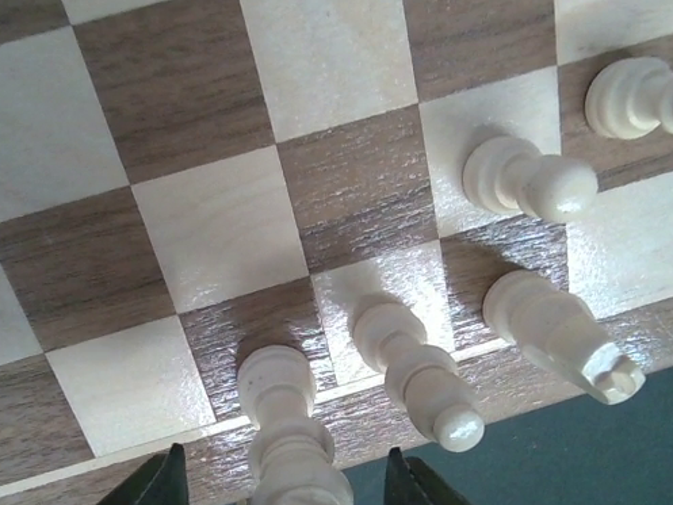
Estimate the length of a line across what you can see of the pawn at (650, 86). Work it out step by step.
Real span ≈ 1.4 cm
Edge pixels: (650, 58), (650, 130)
Apparent span = 130 - 58 = 72 px
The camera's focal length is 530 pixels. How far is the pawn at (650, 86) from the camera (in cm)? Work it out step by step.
Depth = focal length · real span / apparent span = 530 · 1.4 / 72 = 10.3 cm
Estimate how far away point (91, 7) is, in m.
0.09
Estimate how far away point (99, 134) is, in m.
0.10
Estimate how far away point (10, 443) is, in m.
0.12
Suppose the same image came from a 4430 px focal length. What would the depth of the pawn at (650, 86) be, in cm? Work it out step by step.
Depth = focal length · real span / apparent span = 4430 · 1.4 / 72 = 86.1 cm
